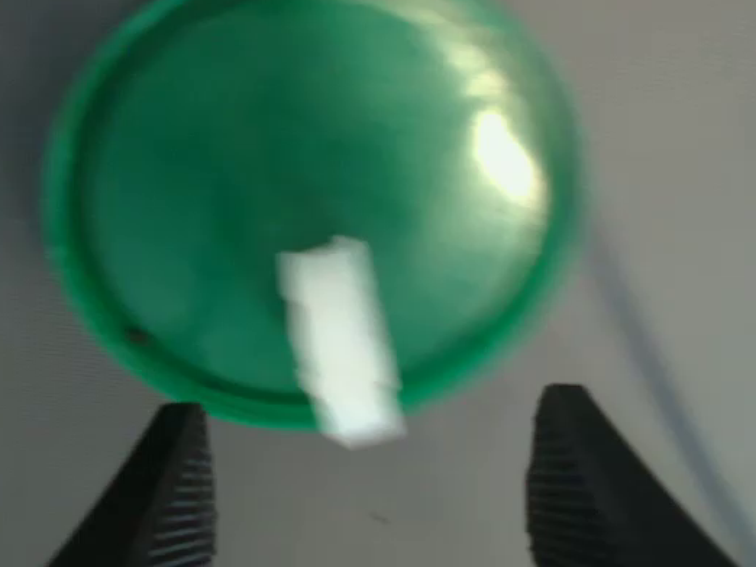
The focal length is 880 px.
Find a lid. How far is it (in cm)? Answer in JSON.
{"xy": [299, 118], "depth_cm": 14.7}
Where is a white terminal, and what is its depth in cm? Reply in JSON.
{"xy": [339, 337], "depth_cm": 15.7}
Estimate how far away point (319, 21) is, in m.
0.140
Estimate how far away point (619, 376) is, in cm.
17.3
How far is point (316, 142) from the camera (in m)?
0.148
